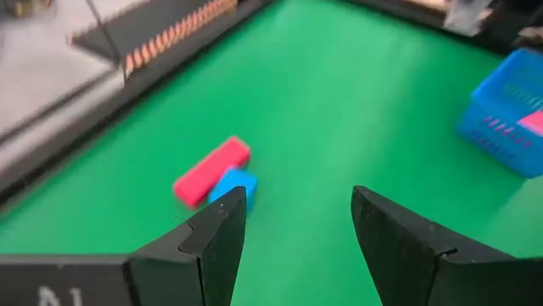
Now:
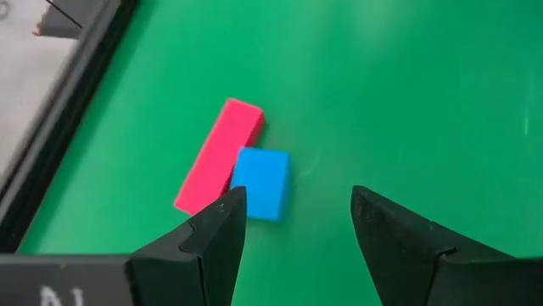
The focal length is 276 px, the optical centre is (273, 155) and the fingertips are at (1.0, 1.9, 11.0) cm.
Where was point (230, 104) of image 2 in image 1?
[232, 138]
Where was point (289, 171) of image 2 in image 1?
[256, 189]
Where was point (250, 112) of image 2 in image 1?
[243, 146]
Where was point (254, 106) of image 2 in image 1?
[247, 144]
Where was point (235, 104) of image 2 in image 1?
[235, 139]
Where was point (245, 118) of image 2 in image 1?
[239, 149]
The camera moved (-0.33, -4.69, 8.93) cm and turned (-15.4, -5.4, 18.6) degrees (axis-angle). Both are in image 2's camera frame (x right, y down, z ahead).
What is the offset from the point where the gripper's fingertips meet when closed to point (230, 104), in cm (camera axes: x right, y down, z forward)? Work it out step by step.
Match in image 1: (232, 138)
Lens distortion: small
Without the rotation = (232, 138) rotated by (15.4, 5.4, -18.6) degrees = (241, 73)
Shift in y = 73 − 104 = -31 px
Pixels from centre = 73 − 155 = -82 px
Depth = (focal length × move down − pixels from centre × move ahead) / shift = (276 × (-4.69) − (-82) × 8.93) / (-31) = (-1294.44 − (-732.26)) / (-31) = -562.18 / (-31) = 18.1 cm
Right of the camera = (x − centre x) × depth / focal length = (230 − 273) × 18.1 / 276 = -2.8 cm
Down from the camera = (y − centre y) × depth / focal length = (104 − 155) × 18.1 / 276 = -3.3 cm
Offset = (right, down, depth) − fingertips = (-2.8, -3.3, 18.1) − (1.0, 1.9, 11.0) = (-3.8, -5.2, 7.1) cm
Between the fingers? no
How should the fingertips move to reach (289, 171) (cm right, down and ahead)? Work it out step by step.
Match in image 1: (256, 189)
Lens distortion: small
Without the rotation = (256, 189) rotated by (15.4, 5.4, -18.6) degrees = (281, 115)
Shift in y = 115 − 171 = -56 px
Pixels from centre = 115 − 155 = -40 px
Depth = (focal length × move down − pixels from centre × move ahead) / shift = (276 × (-4.69) − (-40) × 8.93) / (-56) = (-1294.44 − (-357.2)) / (-56) = -937.24 / (-56) = 16.7 cm
Right of the camera = (x − centre x) × depth / focal length = (289 − 273) × 16.7 / 276 = 1.0 cm
Down from the camera = (y − centre y) × depth / focal length = (171 − 155) × 16.7 / 276 = 1.0 cm
Offset = (right, down, depth) − fingertips = (1.0, 1.0, 16.7) − (1.0, 1.9, 11.0) = (0.0, -0.9, 5.7) cm
Between the fingers? no
